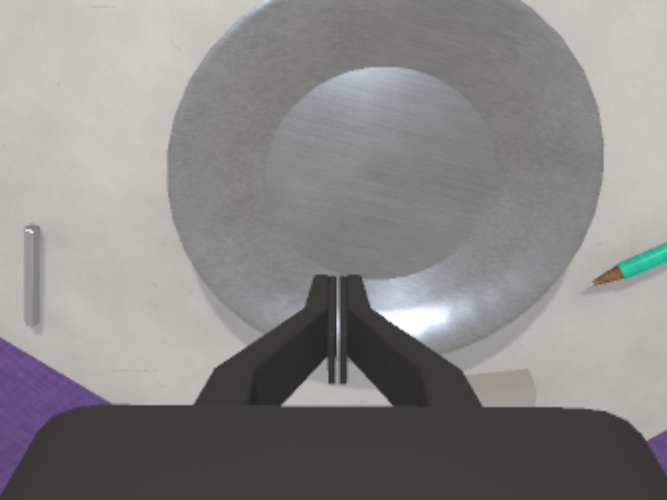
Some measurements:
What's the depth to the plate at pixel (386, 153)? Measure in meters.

Looks like 0.256 m.

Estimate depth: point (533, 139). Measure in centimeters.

24.5 cm from the camera.

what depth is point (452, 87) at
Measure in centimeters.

I'd say 24.2 cm.

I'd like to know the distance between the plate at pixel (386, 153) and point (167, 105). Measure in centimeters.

I get 9.7 cm.

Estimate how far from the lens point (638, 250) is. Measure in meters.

0.284 m or so.

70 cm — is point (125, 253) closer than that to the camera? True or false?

true

